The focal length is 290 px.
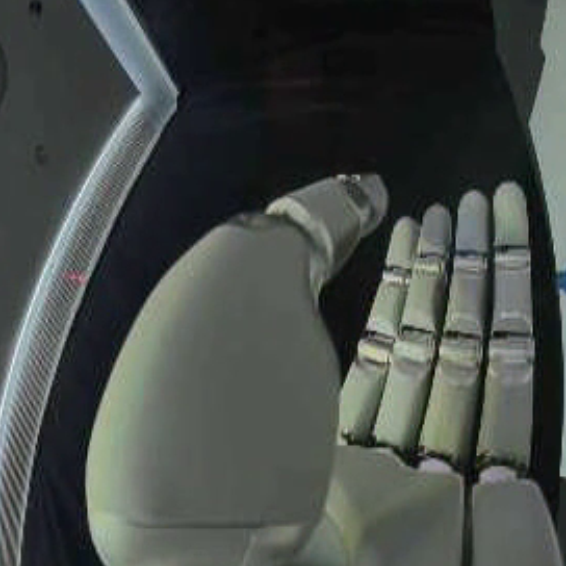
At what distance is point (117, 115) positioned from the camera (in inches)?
52.88

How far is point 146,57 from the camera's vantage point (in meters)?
1.406

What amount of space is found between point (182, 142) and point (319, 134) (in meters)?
0.774

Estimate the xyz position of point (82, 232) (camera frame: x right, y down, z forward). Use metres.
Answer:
(-1.062, -0.208, 1.264)

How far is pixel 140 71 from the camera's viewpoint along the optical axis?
4.559ft

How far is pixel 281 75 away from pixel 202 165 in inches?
17.18

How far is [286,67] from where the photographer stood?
1040mm

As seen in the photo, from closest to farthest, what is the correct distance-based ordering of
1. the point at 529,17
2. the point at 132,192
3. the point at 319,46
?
the point at 529,17 < the point at 319,46 < the point at 132,192

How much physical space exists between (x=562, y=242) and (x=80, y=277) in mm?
1745

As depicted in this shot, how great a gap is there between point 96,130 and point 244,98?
878 millimetres

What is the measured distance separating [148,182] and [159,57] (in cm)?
72.9

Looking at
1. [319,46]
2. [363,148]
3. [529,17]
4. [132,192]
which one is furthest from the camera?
[132,192]

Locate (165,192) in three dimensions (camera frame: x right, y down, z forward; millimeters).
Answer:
(-528, -319, 1169)

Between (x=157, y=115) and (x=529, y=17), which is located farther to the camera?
(x=157, y=115)

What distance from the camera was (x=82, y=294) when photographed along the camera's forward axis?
1.314 meters

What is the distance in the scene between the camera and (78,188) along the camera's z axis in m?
1.243

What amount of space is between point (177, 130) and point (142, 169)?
0.271 metres

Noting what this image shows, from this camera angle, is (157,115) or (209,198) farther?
(157,115)

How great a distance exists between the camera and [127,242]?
1212 mm

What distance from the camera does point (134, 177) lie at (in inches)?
55.86

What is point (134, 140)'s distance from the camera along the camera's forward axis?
4.581ft

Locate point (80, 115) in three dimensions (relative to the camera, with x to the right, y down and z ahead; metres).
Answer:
(-1.114, -0.709, 1.199)
